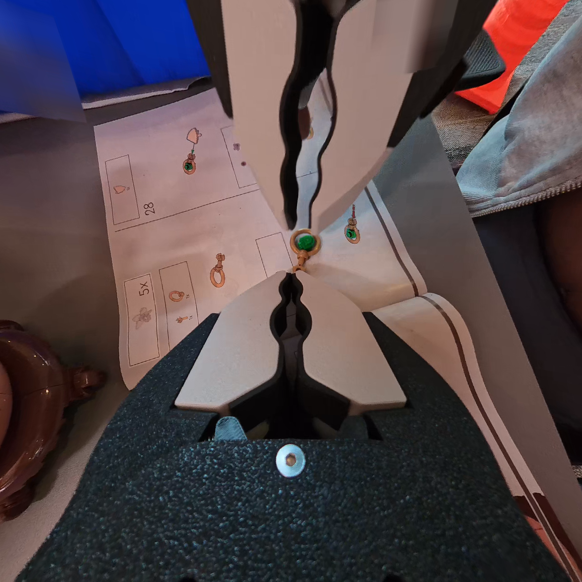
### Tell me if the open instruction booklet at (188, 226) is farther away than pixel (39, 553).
Yes.

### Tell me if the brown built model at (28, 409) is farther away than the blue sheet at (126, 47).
No.

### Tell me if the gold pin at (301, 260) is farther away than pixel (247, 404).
Yes.

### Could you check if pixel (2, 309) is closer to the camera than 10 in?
Yes.

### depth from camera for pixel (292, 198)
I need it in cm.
12.0 cm.

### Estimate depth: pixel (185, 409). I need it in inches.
2.5 in.

